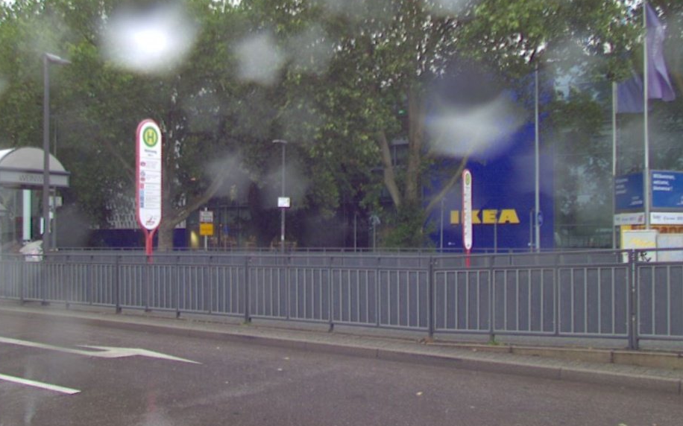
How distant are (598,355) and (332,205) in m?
42.7

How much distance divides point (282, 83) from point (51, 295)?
23433 millimetres

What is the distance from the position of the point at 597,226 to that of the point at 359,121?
30188 mm

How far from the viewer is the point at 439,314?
28.4 feet

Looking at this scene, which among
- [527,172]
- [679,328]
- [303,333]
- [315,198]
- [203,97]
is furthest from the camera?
[527,172]

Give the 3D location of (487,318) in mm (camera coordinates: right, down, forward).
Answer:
(1561, 1119, 8355)

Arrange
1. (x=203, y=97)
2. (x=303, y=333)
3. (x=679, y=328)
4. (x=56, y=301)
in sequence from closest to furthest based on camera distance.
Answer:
(x=679, y=328), (x=303, y=333), (x=56, y=301), (x=203, y=97)

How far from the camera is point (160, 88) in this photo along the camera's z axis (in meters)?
38.6

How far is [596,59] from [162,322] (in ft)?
75.9

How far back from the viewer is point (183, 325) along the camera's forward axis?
10.4 metres

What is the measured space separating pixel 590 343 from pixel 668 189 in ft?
84.2

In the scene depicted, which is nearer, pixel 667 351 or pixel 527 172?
pixel 667 351

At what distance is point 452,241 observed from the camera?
62.8 metres

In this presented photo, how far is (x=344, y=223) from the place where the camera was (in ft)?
226

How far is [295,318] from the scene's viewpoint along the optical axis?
9.86 metres

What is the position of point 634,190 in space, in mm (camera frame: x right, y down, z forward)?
(11824, -889, 32087)

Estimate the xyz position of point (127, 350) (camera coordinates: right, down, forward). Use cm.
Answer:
(-349, 218, 1177)

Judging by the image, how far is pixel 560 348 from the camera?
7.77 m

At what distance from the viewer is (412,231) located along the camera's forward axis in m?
36.1

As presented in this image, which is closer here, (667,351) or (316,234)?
(667,351)

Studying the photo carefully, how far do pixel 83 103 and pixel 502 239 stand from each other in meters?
34.6

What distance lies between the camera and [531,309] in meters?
8.10

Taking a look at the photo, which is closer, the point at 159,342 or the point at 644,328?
the point at 644,328
